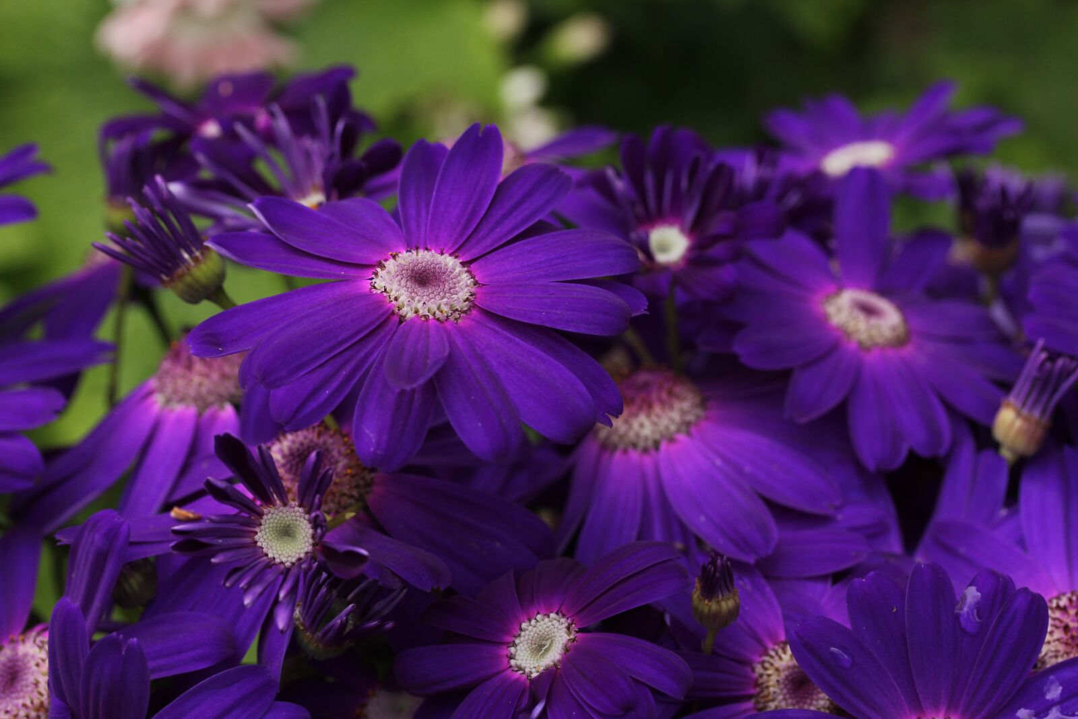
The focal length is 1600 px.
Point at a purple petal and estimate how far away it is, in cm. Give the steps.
Pixel: (463, 186)
Endpoints: (439, 249), (490, 125)
Span in the image = √((490 - 439)² + (249 - 125)²) = 134 px
Actual span ≈ 1.5 cm
Distance = focal length × actual span / span in the image = 1600 × 1.5 / 134 = 17.9 cm
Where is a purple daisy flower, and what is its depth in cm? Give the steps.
Pixel: (430, 306)
Endpoints: (188, 339), (634, 296)
Span in the image = √((634 - 188)² + (339 - 296)²) = 448 px
Actual span ≈ 4.8 cm
Distance = focal length × actual span / span in the image = 1600 × 4.8 / 448 = 17.1 cm
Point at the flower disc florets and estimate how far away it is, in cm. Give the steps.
Pixel: (652, 411)
Endpoints: (601, 443), (694, 385)
Span in the image = √((694 - 601)² + (443 - 385)²) = 110 px
Actual span ≈ 1.4 cm
Distance = focal length × actual span / span in the image = 1600 × 1.4 / 110 = 20.4 cm
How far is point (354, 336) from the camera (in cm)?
16.9
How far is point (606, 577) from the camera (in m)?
0.17
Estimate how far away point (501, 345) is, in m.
0.17
